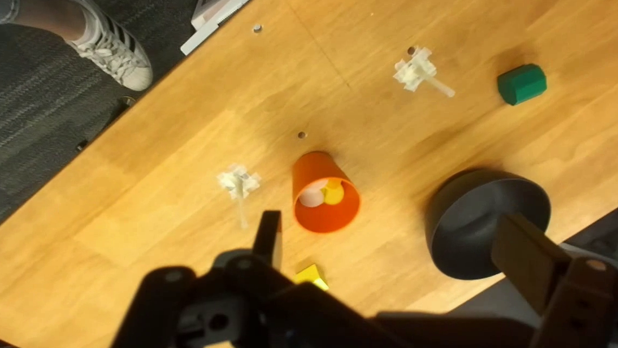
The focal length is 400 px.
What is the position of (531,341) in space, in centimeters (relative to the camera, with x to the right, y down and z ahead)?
(4.3, 3.3, 7.7)

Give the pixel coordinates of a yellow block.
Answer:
(313, 275)

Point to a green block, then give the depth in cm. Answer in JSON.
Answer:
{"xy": [523, 83], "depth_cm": 45.2}

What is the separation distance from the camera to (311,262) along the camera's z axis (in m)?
0.59

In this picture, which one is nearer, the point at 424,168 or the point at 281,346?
the point at 281,346

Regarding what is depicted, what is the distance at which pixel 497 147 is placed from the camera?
54.0cm

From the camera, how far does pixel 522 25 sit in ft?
1.51

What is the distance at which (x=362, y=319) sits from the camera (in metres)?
0.09

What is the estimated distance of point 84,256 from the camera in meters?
0.52

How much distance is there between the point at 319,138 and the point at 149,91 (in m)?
0.20

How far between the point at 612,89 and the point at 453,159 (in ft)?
0.73

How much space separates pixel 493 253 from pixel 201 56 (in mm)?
357

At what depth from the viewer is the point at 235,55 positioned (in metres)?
0.43

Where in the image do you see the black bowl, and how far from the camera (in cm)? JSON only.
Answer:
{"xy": [462, 235], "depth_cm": 59.9}

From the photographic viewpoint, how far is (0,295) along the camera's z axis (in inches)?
21.01

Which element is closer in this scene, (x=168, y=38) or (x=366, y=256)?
(x=366, y=256)

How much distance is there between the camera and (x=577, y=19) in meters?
0.47

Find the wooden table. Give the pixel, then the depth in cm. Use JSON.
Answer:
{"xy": [127, 208], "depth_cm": 49.9}

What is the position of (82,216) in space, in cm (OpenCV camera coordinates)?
(-28.0, 5.2, 49.4)

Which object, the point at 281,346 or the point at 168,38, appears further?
the point at 168,38

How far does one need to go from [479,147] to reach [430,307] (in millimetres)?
314

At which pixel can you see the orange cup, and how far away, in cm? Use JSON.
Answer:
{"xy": [313, 167], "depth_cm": 45.6}
